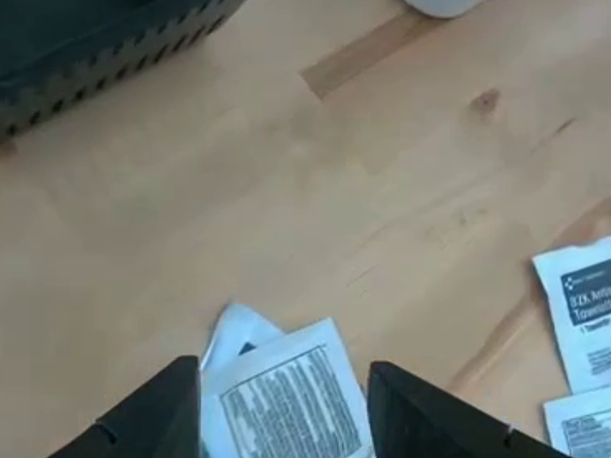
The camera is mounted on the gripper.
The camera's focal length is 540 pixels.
(1) The white printed packet located at (596, 299) gets reached by a sideways scan starting at the image centre if the scan goes which way, left or right?
Solution: right
(2) In the camera's view, which direction should the gripper travel to reach the white printed packet located at (596, 299), left or right?
Solution: right
